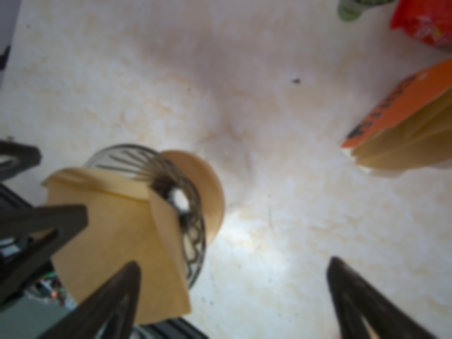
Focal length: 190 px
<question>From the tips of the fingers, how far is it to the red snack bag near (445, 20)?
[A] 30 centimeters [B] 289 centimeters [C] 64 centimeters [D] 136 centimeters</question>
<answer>[A] 30 centimeters</answer>
